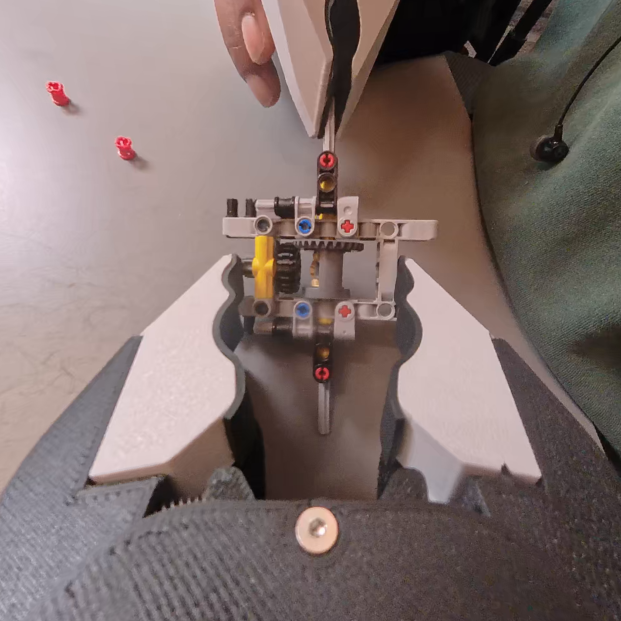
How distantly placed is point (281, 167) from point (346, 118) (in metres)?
0.065

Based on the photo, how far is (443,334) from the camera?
0.092 meters

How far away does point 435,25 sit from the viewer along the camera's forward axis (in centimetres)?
25.7

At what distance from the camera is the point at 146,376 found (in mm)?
81

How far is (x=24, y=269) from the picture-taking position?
146 millimetres

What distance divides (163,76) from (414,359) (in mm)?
216

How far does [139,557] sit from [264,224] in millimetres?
109

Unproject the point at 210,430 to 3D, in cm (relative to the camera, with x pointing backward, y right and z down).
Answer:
(-7.0, -1.9, 2.3)

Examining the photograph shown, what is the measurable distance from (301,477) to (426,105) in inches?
9.93

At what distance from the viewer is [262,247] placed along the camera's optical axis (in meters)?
0.134

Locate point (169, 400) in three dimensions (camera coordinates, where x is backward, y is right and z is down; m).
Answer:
(-0.076, -0.029, 0.018)

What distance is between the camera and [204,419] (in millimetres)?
72

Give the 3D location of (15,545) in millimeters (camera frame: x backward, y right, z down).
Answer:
(-55, -43, 34)

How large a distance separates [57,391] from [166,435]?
0.093m

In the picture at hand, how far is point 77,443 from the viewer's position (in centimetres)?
6.8

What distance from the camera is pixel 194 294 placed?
108 mm

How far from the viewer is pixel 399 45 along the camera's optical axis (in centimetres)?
24.5

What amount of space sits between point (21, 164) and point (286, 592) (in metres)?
0.200
